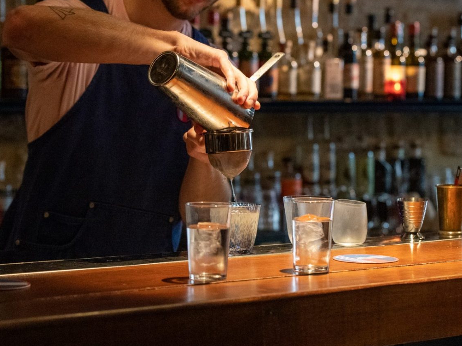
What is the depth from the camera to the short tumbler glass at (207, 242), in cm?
127.1
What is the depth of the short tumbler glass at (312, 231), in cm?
135.1
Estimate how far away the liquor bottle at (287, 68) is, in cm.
330.9
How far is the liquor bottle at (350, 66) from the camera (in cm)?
344.1
